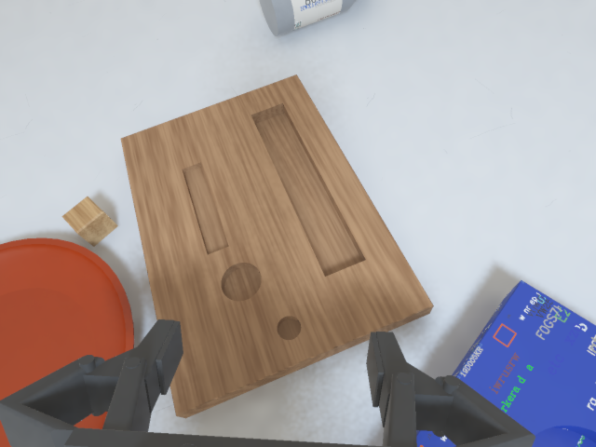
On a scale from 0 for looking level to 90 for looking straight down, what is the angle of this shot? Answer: Approximately 59°.
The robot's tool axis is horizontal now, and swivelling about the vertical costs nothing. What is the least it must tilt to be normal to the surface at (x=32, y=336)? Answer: Approximately 90°.
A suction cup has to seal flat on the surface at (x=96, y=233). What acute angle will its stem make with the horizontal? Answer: Approximately 0°.
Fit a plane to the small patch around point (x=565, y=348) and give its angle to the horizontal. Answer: Approximately 0°.
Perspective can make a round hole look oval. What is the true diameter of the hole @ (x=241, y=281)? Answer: Approximately 2.3 centimeters.
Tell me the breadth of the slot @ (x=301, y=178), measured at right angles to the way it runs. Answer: Approximately 2.4 centimeters.
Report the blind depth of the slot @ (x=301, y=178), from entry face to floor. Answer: Approximately 1.0 centimeters.
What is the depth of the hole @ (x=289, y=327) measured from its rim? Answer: Approximately 0.5 centimeters.
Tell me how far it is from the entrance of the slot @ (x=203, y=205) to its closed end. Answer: Approximately 0.5 centimeters.
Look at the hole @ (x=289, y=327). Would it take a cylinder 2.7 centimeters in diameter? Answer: No.
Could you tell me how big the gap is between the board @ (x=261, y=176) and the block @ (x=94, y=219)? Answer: Approximately 1.7 centimeters.
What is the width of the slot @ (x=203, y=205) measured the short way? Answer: Approximately 1.3 centimeters.
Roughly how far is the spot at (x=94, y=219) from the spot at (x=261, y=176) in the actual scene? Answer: Approximately 10.7 centimeters.
